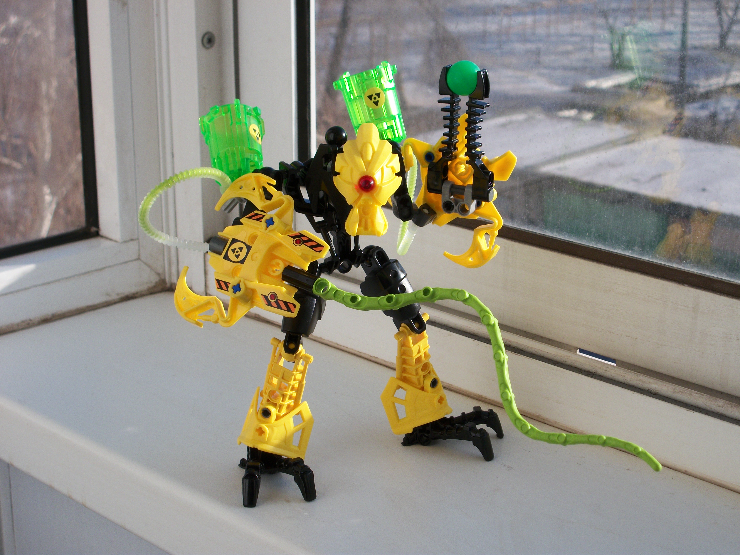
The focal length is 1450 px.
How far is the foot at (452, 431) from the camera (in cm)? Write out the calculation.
Edge pixels: (402, 439), (493, 456)
Physical size ≈ 4.5 cm
Size in the image = √((493 - 402)² + (456 - 439)²) = 93 px
Distance = focal length × physical size / size in the image = 1450 × 4.5 / 93 = 70.2 cm
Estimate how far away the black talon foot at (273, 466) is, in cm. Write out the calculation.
Edge pixels: (242, 478), (314, 478)
Physical size ≈ 3.3 cm
Size in the image = 314 - 242 = 72 px
Distance = focal length × physical size / size in the image = 1450 × 3.3 / 72 = 66.5 cm
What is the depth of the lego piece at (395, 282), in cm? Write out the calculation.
Edge pixels: (361, 259), (425, 323)
Physical size ≈ 4.3 cm
Size in the image = √((425 - 361)² + (323 - 259)²) = 91 px
Distance = focal length × physical size / size in the image = 1450 × 4.3 / 91 = 68.5 cm
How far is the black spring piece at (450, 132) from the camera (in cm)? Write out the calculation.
Edge pixels: (449, 95), (449, 162)
Physical size ≈ 3.1 cm
Size in the image = 162 - 95 = 67 px
Distance = focal length × physical size / size in the image = 1450 × 3.1 / 67 = 67.1 cm
